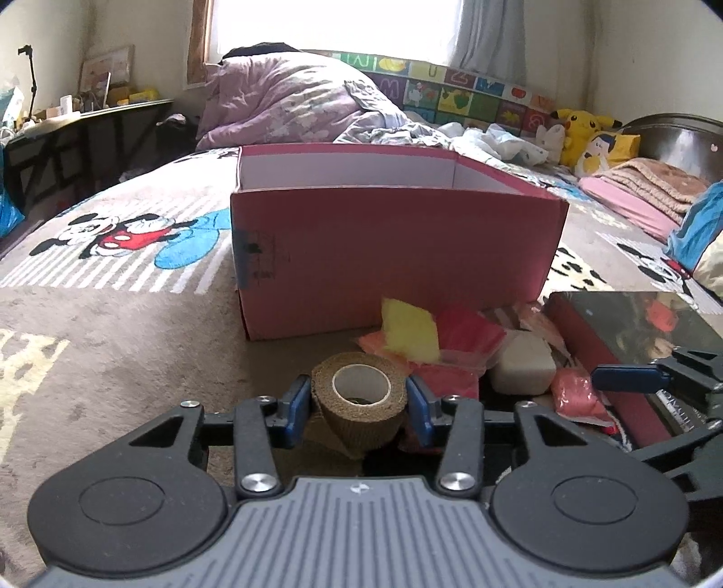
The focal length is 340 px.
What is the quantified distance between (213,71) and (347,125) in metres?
0.607

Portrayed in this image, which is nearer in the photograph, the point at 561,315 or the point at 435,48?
the point at 561,315

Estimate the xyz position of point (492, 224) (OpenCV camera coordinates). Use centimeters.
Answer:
(9.9, -5.6, 23.2)

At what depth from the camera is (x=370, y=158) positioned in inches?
14.77

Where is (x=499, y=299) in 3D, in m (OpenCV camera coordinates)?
(0.124, -0.002, 0.281)

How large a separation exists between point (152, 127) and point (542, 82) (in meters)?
2.116

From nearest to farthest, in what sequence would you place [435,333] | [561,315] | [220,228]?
1. [435,333]
2. [561,315]
3. [220,228]

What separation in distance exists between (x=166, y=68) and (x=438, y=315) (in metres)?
1.881

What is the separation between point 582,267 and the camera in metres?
0.403

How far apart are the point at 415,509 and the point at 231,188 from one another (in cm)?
59.5

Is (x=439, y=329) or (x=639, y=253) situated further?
(x=639, y=253)

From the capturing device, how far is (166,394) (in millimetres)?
175

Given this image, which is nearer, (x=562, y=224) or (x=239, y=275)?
(x=239, y=275)

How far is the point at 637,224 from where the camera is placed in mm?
728

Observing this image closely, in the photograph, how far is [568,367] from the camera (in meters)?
0.214

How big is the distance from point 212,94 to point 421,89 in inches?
38.81

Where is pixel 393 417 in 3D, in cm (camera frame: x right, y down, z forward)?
(1.4, 4.7, 13.2)

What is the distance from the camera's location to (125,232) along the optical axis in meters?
0.362

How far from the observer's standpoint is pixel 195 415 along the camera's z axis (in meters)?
0.085

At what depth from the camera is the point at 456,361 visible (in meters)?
0.198

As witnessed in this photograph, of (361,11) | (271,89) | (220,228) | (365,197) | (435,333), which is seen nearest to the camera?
(365,197)

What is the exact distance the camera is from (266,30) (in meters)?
1.238

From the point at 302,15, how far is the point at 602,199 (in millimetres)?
1570
